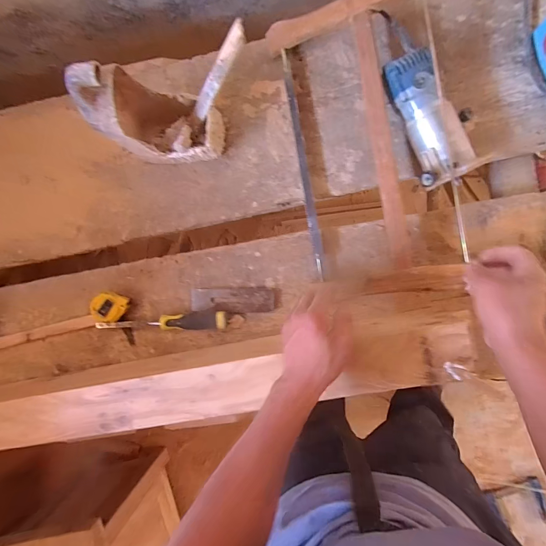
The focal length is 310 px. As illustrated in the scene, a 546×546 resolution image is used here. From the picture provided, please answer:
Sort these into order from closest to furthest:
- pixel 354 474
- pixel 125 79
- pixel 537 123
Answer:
pixel 354 474
pixel 125 79
pixel 537 123

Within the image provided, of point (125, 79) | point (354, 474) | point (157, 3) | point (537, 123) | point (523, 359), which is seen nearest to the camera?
point (523, 359)

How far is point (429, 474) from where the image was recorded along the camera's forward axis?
53.7 centimetres

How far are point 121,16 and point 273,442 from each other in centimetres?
82.8

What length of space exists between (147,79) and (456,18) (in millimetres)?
554

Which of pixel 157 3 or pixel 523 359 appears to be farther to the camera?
pixel 157 3

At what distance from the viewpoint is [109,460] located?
1368 mm

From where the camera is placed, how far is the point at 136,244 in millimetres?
1368

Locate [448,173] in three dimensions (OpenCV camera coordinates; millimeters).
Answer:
(268, -152, 480)

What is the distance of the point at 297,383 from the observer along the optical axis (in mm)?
373

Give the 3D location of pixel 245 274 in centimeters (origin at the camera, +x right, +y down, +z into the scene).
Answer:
(-5.2, 0.2, 58.9)

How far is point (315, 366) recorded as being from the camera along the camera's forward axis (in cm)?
37.2

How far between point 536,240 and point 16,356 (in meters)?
1.077

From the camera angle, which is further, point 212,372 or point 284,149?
point 284,149

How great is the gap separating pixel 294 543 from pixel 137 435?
1.325 m

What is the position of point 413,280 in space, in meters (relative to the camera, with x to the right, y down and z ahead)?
(0.218, 0.012, 0.488)

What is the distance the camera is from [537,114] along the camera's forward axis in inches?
20.79

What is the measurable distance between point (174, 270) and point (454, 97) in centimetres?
58.8

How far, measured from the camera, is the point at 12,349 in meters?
0.702

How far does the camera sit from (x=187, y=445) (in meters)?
1.378

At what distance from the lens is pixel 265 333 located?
58.5 cm

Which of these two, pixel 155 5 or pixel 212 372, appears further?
pixel 155 5

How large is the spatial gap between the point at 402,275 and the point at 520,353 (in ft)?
0.626
